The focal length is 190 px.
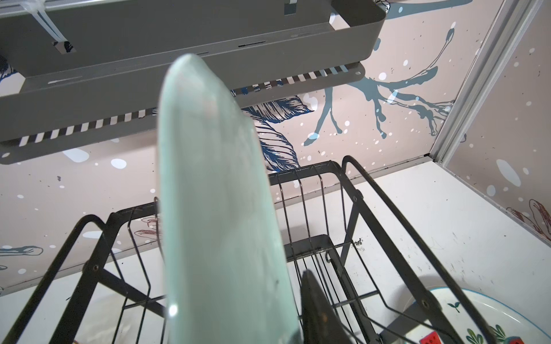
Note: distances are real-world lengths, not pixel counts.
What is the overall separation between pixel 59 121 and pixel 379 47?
47.9 centimetres

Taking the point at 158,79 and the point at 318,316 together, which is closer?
the point at 318,316

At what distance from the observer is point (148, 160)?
0.38 metres

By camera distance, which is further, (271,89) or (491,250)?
(491,250)

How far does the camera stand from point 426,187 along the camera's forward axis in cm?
50.0

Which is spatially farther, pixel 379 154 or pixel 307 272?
pixel 379 154

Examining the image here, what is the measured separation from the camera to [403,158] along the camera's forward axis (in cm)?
59.1

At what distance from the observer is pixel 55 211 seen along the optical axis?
1.271ft

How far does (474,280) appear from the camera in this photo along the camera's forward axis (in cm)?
34.6

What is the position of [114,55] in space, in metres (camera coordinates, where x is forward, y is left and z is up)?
(0.241, 0.200, 0.132)

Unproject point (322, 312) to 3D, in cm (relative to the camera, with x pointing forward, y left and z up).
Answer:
(6.4, -1.6, -4.5)

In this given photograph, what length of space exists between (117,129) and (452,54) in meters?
0.62

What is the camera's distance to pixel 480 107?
47.9cm

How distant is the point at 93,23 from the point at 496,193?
0.84 meters

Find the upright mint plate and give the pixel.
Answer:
(214, 208)

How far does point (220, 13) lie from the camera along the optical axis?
0.783 feet

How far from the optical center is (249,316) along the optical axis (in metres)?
0.06

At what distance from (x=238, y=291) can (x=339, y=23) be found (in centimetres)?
40.3
